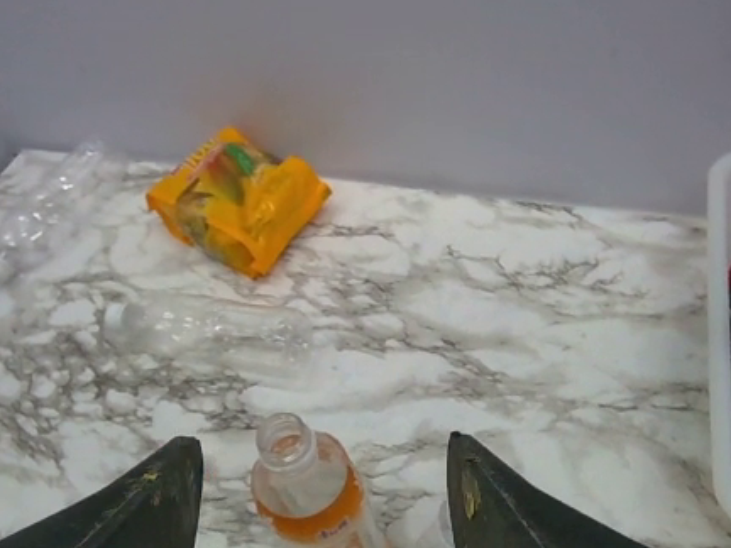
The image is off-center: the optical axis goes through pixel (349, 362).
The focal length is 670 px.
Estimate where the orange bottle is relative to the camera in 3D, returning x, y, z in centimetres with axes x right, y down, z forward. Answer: (-1.6, 8.6, 35.9)
